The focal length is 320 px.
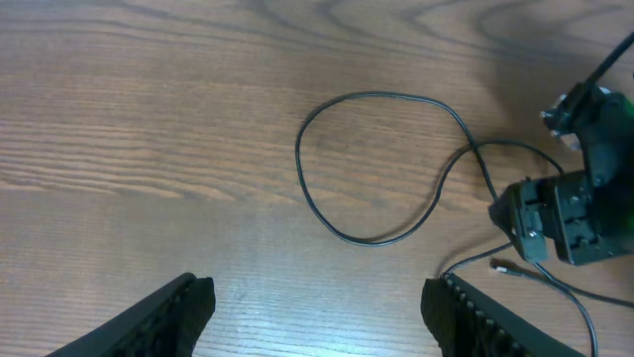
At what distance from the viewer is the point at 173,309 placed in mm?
80

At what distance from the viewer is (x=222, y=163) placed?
382mm

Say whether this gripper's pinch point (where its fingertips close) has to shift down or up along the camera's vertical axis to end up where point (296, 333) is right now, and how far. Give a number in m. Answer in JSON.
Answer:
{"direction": "down", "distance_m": 0.140}

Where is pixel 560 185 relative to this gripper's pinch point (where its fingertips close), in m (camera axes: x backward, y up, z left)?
(-0.147, 0.028, -0.184)

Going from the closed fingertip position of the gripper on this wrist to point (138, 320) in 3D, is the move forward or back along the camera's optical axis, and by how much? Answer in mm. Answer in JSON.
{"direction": "back", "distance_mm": 30}

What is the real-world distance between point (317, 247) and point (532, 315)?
0.27m

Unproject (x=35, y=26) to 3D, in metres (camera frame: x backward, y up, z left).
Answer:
(-0.395, 0.189, 0.352)

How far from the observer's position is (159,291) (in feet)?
0.25

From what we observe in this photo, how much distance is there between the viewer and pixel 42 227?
1.194ft

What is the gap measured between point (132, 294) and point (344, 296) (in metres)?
0.24

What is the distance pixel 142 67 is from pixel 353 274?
0.36 metres

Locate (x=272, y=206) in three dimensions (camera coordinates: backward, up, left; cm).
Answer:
(-37.8, -3.3, 5.4)

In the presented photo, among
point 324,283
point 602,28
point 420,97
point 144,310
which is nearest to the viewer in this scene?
point 144,310

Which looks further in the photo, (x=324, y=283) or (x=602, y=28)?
(x=602, y=28)

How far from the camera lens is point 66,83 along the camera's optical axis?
38.7 centimetres

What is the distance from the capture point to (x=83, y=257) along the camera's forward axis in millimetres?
361

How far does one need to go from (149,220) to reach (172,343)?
329 mm

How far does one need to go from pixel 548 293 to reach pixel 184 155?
46.1 cm

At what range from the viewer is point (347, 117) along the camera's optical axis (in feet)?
1.30

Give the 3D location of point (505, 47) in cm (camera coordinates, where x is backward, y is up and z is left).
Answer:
(-41.7, 17.2, -24.3)

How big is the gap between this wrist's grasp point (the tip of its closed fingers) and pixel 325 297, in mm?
290

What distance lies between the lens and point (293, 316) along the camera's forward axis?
14.28 inches

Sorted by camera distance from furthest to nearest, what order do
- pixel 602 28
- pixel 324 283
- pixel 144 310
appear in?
pixel 602 28
pixel 324 283
pixel 144 310

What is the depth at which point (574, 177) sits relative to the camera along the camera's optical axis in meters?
0.25

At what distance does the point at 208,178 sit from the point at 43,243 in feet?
0.65

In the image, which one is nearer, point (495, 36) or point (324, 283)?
point (324, 283)

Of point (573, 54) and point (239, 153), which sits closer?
point (239, 153)
